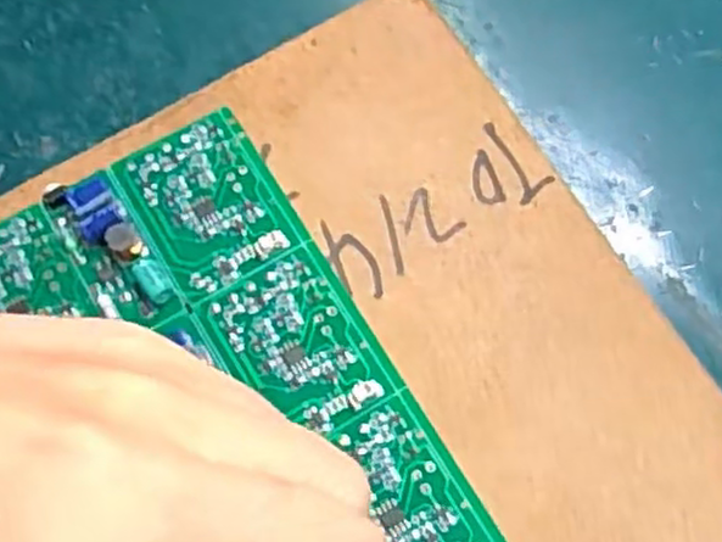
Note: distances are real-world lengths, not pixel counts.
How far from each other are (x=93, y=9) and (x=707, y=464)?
0.23 metres

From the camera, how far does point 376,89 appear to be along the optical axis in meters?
0.24

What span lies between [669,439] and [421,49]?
129 mm

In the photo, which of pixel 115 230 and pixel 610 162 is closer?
pixel 115 230

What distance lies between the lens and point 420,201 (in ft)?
0.75

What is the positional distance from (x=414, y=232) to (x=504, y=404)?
0.05 meters

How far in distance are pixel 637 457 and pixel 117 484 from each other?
0.13 metres

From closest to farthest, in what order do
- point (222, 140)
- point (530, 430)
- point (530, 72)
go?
point (530, 430) → point (222, 140) → point (530, 72)

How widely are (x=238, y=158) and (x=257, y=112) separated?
2.0 centimetres

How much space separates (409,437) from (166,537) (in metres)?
0.08

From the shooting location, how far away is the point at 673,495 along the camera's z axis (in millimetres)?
194

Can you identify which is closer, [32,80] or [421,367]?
[421,367]

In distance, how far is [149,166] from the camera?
0.23m

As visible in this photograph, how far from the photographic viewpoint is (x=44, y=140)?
0.861 feet

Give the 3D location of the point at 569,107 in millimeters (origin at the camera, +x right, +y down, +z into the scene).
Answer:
(63, -49, 255)

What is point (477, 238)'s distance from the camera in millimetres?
224

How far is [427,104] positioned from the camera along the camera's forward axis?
24.0cm

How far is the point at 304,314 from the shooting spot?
0.685 feet

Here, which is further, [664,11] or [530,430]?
[664,11]

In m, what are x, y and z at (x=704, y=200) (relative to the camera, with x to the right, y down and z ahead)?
(0.101, -0.021, 0.240)

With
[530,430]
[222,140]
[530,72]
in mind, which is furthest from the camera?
[530,72]

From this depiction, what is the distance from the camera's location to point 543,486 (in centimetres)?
19.9

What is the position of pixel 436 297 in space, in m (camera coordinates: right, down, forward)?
(0.020, 0.007, 0.218)
